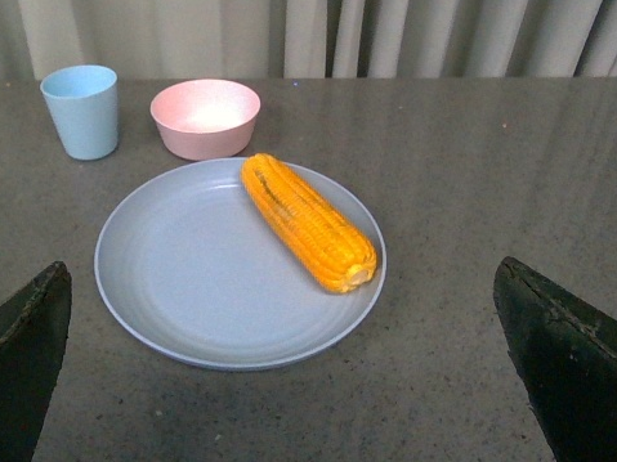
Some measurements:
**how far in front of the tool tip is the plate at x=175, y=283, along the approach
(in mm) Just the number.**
222

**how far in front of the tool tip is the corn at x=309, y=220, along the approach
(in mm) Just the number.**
246

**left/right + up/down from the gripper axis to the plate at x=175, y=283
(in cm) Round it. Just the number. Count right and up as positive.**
[-6, -21]

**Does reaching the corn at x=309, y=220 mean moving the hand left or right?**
right

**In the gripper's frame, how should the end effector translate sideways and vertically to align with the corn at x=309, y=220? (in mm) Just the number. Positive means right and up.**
[47, -172]

